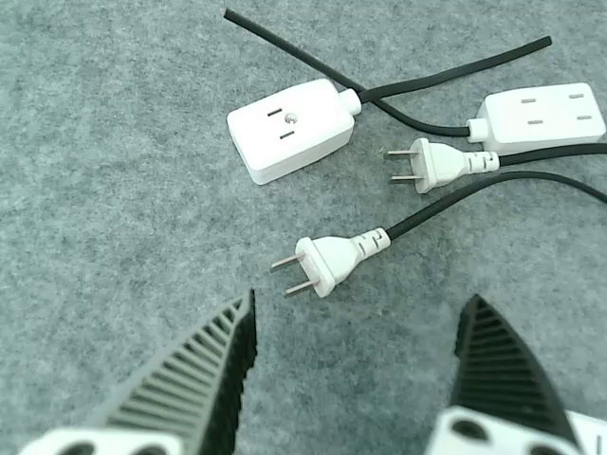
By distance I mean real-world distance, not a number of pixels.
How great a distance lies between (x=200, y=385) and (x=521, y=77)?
195 millimetres

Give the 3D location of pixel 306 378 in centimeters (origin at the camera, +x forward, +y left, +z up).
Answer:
(15.1, -0.4, -5.5)

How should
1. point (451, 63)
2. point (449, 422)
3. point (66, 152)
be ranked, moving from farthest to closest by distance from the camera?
point (451, 63), point (66, 152), point (449, 422)

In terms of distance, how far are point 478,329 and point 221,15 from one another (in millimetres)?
158

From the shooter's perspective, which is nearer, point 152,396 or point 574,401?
point 152,396

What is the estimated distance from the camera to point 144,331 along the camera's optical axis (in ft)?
0.486

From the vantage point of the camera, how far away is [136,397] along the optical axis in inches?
3.29

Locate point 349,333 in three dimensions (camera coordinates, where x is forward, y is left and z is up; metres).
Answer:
(0.158, -0.020, -0.040)

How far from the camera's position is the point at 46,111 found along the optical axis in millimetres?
165

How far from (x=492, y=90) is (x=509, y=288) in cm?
9.0

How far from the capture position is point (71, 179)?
0.159 m

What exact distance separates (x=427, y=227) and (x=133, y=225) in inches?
4.43

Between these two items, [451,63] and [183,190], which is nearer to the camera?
[183,190]

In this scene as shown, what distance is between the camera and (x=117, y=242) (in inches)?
6.10

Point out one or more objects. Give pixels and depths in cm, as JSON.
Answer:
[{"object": "single-outlet socket", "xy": [290, 129], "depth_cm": 16.0}, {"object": "grey counter", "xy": [115, 238], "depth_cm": 15.5}, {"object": "two-prong plug", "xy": [327, 263], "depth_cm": 15.2}]

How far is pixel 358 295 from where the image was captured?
162mm

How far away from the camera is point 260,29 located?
0.600 ft

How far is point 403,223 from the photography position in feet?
0.552
